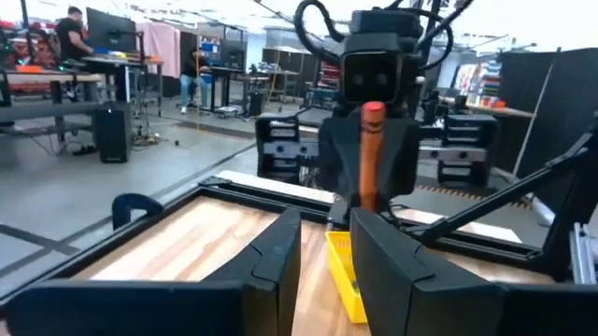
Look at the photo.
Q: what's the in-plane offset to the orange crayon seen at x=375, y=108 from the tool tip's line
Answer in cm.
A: 2.3 to the right, then 3.5 up
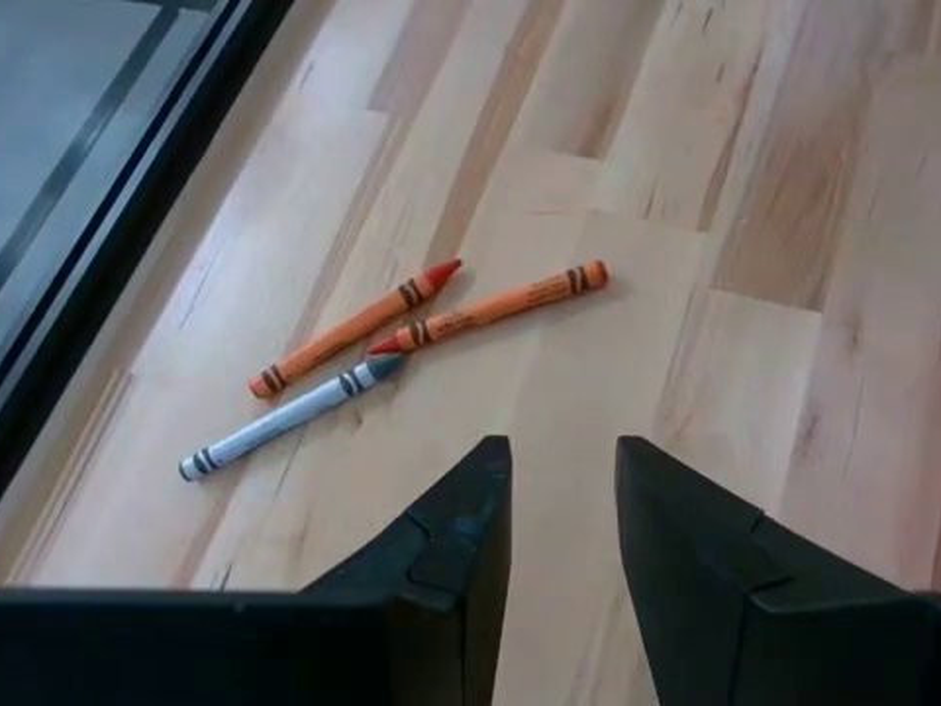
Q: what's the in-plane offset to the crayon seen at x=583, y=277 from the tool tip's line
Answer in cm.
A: 1.5 to the right, then 0.5 up
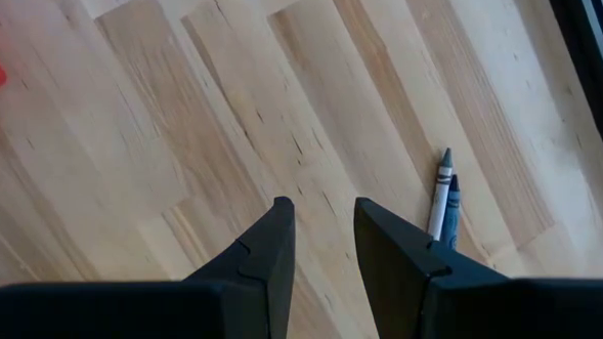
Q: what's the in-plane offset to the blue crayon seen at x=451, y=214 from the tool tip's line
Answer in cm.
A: 9.7 to the right, then 6.4 down
